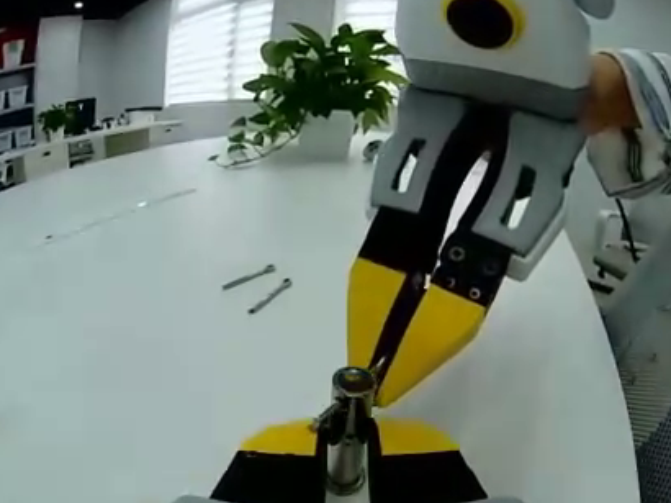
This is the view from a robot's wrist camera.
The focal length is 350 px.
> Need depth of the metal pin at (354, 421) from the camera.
~96 millimetres
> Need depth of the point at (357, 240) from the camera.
~372 millimetres
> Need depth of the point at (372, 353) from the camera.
~112 millimetres
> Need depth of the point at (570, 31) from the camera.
~77 millimetres
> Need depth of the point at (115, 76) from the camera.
~3935 millimetres
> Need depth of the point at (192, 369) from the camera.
~178 millimetres
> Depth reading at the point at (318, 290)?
~271 millimetres
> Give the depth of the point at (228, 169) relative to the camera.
~682 millimetres
